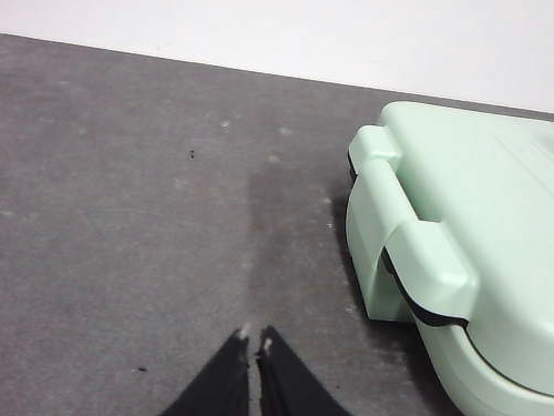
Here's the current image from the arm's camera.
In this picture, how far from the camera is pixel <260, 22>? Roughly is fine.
26 inches.

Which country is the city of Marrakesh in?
Marrakesh is in Morocco.

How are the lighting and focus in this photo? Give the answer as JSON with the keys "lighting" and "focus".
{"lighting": "bright and fairly even, with soft shadows", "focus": "mostly clear, with the gripper fingers at the bottom blurred"}

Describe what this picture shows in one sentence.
A pale green, rounded appliance or case with a handle-like front sits at the right of a dark grey, speckled surface, with a white area behind it and dark gripper fingers at the bottom edge.

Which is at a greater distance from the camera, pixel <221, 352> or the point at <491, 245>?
The point at <491, 245>.

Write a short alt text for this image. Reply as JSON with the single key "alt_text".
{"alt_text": "Pale green rounded case on a dark grey surface, with gripper fingertips at the bottom of the view"}

